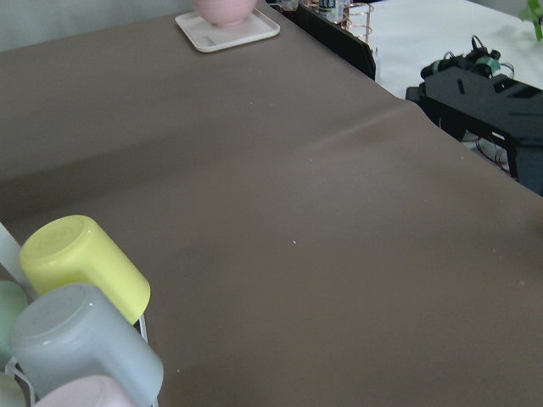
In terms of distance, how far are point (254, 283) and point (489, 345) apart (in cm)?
23.3

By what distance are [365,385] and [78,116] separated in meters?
0.71

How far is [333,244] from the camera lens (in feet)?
1.51

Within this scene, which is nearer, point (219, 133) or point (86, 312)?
point (86, 312)

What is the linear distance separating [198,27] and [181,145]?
1.884ft

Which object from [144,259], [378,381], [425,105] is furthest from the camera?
[425,105]

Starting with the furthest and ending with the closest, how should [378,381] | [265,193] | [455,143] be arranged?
[455,143] → [265,193] → [378,381]

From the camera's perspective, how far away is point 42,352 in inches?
8.68

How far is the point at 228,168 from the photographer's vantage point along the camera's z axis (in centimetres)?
59.1

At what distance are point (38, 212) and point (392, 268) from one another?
19.19 inches

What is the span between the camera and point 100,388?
21.8 centimetres

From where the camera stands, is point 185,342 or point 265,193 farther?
point 265,193

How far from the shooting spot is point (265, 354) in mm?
371

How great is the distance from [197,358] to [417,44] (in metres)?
1.06

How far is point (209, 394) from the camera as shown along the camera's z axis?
0.35 m

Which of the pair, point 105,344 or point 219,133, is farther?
point 219,133

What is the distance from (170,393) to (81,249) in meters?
0.17

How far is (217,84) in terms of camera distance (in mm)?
809

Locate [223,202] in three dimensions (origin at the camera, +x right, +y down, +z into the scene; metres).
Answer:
(-0.067, 0.000, 0.537)

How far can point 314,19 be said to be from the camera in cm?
93.2

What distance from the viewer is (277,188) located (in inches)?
21.46

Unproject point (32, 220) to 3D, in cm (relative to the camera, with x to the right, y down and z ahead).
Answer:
(-33.6, 2.6, 54.8)

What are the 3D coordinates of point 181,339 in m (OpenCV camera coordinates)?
(-0.091, 0.137, 0.392)
